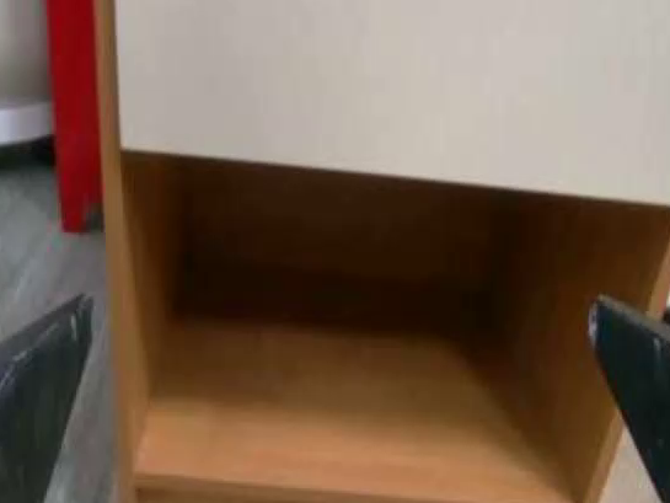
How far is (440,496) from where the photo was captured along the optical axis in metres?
0.499

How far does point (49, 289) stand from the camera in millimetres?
768

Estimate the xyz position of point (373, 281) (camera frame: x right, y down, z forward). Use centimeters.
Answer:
(4.5, 2.8, 74.6)

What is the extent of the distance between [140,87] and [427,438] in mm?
345

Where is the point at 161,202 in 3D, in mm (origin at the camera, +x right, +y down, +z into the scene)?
(-154, -33, 525)

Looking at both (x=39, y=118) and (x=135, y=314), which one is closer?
(x=135, y=314)

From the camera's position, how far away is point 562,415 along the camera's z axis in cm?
55.6

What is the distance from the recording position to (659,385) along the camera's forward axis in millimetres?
102

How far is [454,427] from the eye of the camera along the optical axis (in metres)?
0.567

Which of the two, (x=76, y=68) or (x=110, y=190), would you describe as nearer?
(x=110, y=190)

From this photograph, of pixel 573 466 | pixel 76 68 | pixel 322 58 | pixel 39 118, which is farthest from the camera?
pixel 39 118

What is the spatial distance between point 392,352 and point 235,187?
23.4 cm

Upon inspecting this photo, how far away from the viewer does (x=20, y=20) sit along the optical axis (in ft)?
2.973

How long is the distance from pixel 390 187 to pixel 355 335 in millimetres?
147

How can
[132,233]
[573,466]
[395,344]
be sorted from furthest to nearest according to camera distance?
[395,344], [573,466], [132,233]

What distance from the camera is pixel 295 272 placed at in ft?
2.408

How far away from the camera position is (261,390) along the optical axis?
1.845 ft

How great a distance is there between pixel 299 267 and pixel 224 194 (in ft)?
0.370

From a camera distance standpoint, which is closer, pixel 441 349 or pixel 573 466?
pixel 573 466

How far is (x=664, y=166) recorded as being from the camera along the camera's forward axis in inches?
15.70

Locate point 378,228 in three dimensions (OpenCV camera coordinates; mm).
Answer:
(50, -20, 740)

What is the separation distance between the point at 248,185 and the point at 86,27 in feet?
0.972

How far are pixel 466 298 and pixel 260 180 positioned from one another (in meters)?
0.274
